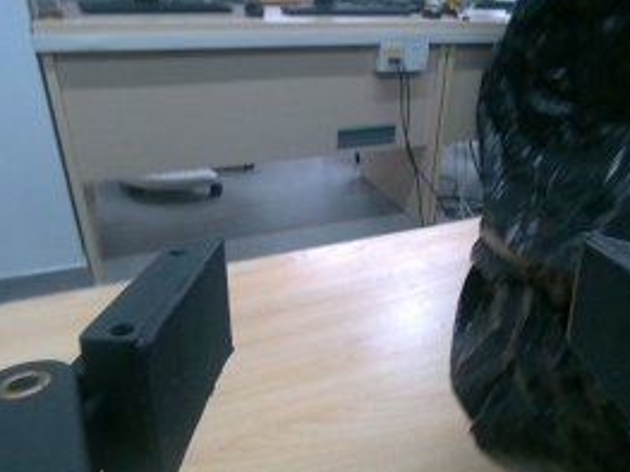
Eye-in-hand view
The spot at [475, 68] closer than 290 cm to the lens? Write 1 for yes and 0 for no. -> 1
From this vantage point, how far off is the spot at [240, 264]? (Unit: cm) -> 57 cm
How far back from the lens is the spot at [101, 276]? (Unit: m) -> 1.62 m
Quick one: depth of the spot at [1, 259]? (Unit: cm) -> 147 cm
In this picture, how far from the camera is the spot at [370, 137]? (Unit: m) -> 1.70 m
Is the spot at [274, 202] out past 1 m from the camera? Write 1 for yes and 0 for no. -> 1
